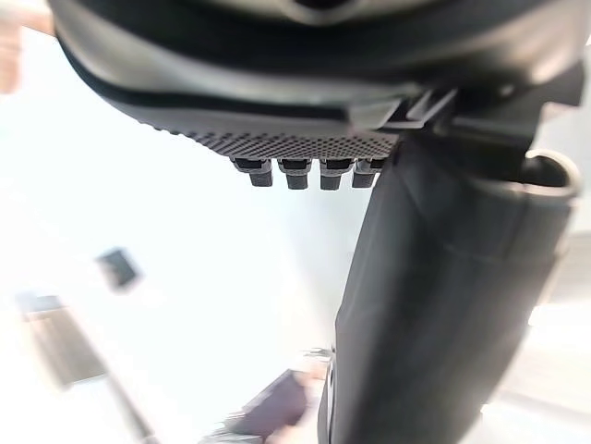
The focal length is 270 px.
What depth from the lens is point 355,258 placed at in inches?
2.93

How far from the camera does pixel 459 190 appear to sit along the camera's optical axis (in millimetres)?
45

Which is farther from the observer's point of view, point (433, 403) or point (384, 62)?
point (433, 403)

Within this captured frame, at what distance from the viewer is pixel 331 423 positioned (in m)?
0.09

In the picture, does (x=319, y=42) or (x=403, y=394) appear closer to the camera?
(x=319, y=42)

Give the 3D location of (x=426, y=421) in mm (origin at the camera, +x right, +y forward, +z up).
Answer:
(27, 64, -43)

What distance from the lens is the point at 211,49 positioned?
4.0 centimetres

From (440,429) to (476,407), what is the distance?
0.01 m

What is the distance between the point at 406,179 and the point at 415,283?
20mm

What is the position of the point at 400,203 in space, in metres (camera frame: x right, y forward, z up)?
(0.018, 0.054, 0.006)

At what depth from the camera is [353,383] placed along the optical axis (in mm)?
71

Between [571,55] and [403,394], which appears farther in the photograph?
[403,394]

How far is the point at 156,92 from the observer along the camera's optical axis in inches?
1.84

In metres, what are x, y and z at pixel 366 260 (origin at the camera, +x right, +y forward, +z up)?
(0.013, 0.063, -0.006)

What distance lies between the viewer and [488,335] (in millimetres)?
52

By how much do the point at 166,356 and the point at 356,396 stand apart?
3.125ft

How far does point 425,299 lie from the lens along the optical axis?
0.05m

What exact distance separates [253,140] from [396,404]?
7.0 cm

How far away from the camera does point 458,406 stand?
0.06m

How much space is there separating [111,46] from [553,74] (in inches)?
2.60
